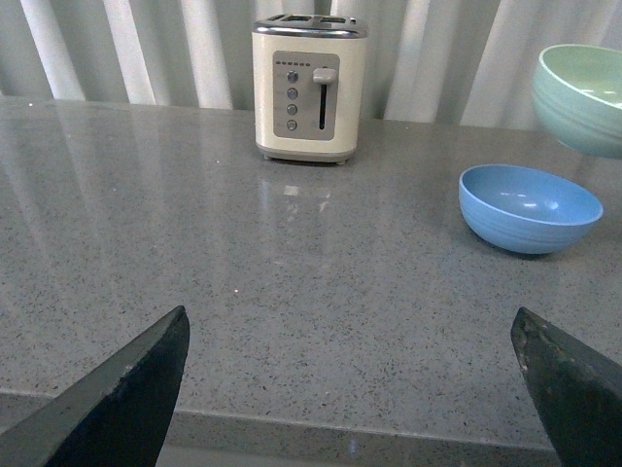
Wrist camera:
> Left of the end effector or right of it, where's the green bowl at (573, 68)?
Right
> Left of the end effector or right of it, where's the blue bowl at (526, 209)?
Right
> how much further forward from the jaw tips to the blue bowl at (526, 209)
325mm
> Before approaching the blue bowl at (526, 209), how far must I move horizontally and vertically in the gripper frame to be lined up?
Right: 241mm, down: 124mm
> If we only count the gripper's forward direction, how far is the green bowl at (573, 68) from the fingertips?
347mm
